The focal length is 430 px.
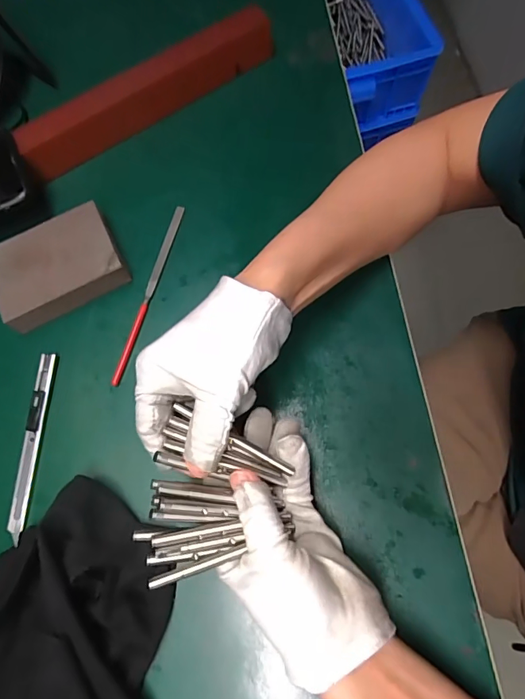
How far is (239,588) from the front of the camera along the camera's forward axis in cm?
22.6

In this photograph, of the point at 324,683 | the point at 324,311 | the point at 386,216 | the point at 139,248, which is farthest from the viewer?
the point at 139,248

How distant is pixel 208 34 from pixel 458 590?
1.478 feet

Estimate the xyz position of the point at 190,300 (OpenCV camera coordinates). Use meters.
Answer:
(-0.057, -0.039, 0.346)

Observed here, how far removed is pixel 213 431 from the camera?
0.226 m

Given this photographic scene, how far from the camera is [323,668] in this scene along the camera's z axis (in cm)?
20.4

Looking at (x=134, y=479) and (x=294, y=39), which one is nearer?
(x=134, y=479)

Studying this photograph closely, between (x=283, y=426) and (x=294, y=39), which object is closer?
(x=283, y=426)

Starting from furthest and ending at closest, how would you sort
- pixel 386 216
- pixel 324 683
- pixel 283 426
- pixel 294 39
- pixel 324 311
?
1. pixel 294 39
2. pixel 324 311
3. pixel 386 216
4. pixel 283 426
5. pixel 324 683

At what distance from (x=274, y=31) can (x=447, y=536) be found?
0.432m

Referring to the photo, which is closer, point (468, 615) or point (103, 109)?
point (468, 615)

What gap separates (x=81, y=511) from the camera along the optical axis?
273mm

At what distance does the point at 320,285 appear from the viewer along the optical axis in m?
0.279

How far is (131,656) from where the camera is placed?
0.261 metres

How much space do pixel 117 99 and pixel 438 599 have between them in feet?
1.398

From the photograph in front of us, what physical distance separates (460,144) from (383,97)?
1.307ft

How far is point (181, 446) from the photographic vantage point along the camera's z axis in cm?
23.8

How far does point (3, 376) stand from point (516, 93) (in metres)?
0.407

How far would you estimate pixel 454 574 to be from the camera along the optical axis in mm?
275

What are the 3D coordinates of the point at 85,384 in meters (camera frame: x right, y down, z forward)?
(-0.133, 0.026, 0.323)

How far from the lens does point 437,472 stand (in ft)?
0.960

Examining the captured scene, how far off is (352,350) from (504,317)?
0.274 metres

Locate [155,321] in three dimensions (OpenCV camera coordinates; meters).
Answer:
(-0.084, -0.022, 0.337)
